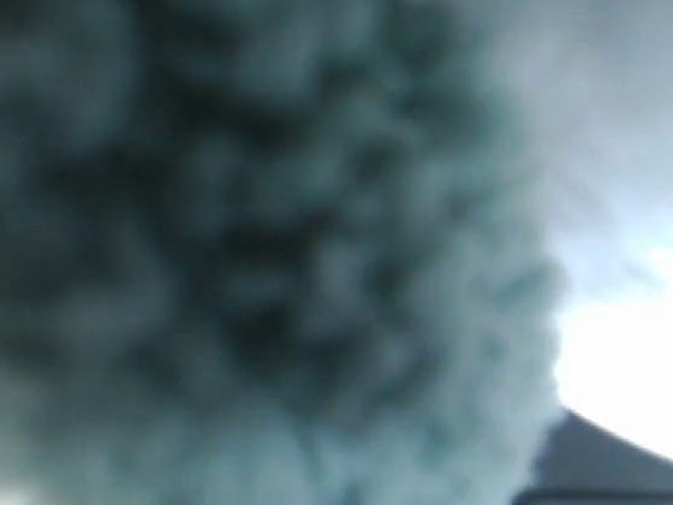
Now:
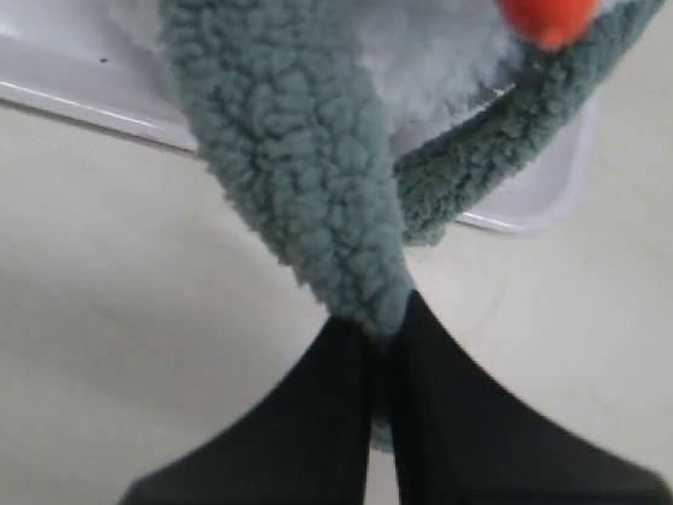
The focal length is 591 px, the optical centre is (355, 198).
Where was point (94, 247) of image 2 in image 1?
out of view
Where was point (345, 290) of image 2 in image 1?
moved
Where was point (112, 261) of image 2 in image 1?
out of view
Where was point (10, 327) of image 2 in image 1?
out of view
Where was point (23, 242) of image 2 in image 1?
out of view
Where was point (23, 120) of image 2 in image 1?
out of view
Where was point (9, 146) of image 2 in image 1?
out of view
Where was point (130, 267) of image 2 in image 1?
out of view
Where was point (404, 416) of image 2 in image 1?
on the gripper
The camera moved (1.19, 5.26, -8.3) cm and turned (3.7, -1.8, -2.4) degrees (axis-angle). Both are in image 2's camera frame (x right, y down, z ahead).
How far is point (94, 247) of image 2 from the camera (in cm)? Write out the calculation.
Match in image 1: out of view, so can't triangulate
Depth by eye ≈ 20.1 cm
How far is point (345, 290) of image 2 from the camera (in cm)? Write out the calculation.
Match in image 1: it moved, so can't triangulate
Depth by eye ≈ 10.2 cm
